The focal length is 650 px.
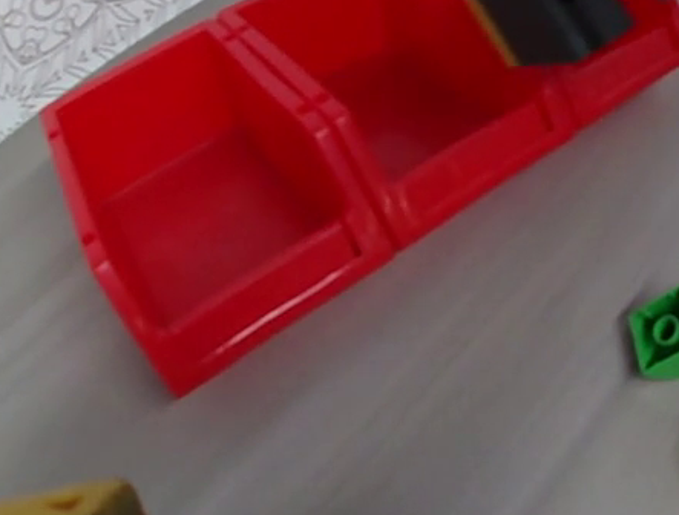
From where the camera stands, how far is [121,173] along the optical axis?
384mm

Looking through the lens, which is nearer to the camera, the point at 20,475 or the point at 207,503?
the point at 207,503

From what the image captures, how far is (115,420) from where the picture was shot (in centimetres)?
29.6

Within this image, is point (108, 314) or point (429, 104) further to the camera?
point (429, 104)

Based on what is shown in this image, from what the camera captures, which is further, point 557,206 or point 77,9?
point 77,9

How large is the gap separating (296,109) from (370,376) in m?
0.125

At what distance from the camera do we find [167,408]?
29.6 cm

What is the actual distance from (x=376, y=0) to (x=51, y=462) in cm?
33.9

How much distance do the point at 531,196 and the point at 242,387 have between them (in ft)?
0.590

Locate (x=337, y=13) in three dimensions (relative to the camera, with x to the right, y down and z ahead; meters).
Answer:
(-0.003, -0.156, 0.392)

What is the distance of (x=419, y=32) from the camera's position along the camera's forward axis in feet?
1.261

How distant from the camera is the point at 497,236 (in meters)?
0.323

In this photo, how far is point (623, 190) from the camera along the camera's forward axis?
325 mm

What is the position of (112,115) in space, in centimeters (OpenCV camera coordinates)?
(-13.7, -8.2, 35.8)

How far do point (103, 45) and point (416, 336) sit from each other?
401mm

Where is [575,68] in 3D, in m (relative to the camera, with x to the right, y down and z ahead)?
(0.126, -0.101, 0.318)

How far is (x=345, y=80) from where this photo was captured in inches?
16.39

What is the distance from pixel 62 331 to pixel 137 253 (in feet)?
0.211

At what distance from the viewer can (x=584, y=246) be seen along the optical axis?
30.9 centimetres

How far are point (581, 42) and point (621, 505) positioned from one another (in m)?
0.183

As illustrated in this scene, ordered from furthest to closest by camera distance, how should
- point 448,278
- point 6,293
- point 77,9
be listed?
point 77,9 → point 6,293 → point 448,278

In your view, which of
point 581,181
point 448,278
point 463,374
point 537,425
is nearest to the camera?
point 537,425

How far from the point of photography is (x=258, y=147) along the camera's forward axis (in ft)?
1.271
